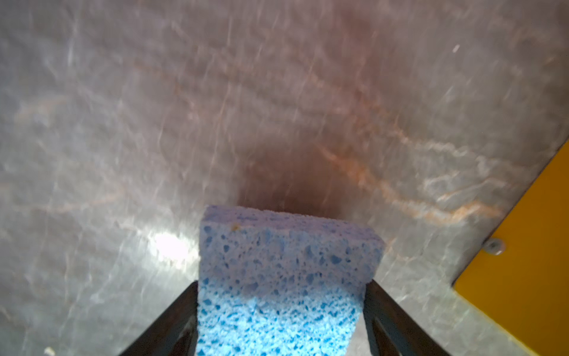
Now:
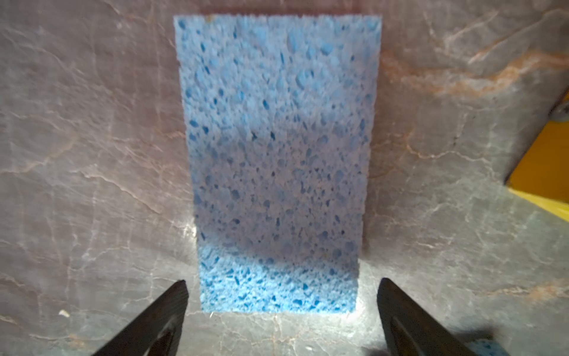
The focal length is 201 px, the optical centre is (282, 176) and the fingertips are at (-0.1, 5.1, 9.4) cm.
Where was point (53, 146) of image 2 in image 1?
[97, 195]
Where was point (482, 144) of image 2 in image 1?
[440, 256]
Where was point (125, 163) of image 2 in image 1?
[162, 220]
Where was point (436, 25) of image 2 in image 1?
[421, 171]
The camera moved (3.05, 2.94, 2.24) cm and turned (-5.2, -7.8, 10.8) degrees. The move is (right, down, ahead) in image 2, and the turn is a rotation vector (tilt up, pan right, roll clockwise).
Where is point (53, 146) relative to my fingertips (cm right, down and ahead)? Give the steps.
In image 1: (97, 195)
Lens distortion: small
With the camera's turn undone = (97, 195) rotated by (5.2, 7.8, -10.8) degrees = (148, 204)
Parallax in x = 148 - 53 = 95 px
Pixels from centre = 148 - 282 = -134 px
Depth = (focal length × move right - pixels from centre × move ahead) / parallax = (201 × 3.05 - (-134) × 2.24) / 95 = (613.05 - (-300.16)) / 95 = 913.21 / 95 = 9.6 cm
Right of the camera = (x - centre x) × depth / focal length = (53 - 282) × 9.6 / 201 = -10.9 cm
Down from the camera = (y - centre y) × depth / focal length = (146 - 176) × 9.6 / 201 = -1.4 cm
From the fingertips = (right, down, depth) - fingertips = (-10.9, -1.4, 9.6) - (-0.1, 5.1, 9.4) = (-10.8, -6.5, 0.2) cm
Would the fingertips close on that exact spot? no
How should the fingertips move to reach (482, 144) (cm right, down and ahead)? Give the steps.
In image 1: (440, 256)
Lens distortion: small, but non-square pixels can throw off triangulation
Estimated depth ≈ 9.4 cm
Right of the camera = (x - centre x) × depth / focal length = (482 - 282) × 9.4 / 201 = 9.4 cm
Down from the camera = (y - centre y) × depth / focal length = (144 - 176) × 9.4 / 201 = -1.5 cm
From the fingertips = (right, down, depth) - fingertips = (9.4, -1.5, 9.4) - (-0.1, 5.1, 9.4) = (9.5, -6.6, 0.0) cm
Would the fingertips close on that exact spot? no
